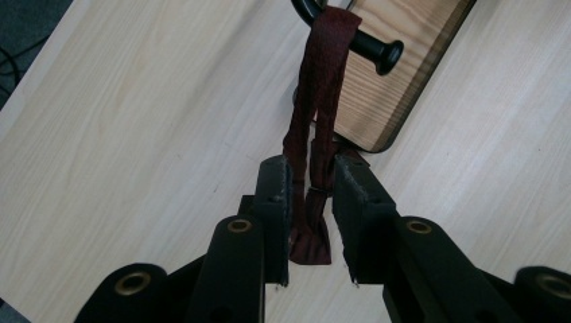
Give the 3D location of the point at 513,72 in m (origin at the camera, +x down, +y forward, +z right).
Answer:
(-0.087, 0.279, 0.220)

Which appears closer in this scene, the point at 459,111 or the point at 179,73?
the point at 459,111

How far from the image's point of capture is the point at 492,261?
0.887ft

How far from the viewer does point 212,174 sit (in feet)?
0.972

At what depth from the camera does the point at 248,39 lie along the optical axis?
302 mm

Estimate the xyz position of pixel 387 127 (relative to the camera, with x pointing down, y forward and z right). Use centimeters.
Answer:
(-3.3, 27.9, 9.7)

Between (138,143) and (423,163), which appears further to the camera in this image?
(138,143)

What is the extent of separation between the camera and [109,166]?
306mm

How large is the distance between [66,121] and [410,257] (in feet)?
1.219

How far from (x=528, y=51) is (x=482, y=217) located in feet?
0.544

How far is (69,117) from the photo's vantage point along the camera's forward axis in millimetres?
315

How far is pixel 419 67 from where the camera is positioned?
0.914 feet

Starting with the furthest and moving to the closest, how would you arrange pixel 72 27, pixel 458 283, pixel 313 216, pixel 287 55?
1. pixel 72 27
2. pixel 287 55
3. pixel 313 216
4. pixel 458 283

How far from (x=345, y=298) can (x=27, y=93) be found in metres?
0.403

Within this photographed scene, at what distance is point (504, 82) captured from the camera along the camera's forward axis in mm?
279

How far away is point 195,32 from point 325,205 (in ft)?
0.733

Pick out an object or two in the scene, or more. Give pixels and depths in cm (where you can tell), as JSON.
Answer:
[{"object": "peg", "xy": [380, 51], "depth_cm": 10.2}, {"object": "dark red strap", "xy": [323, 81]}]

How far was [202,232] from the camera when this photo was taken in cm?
29.3
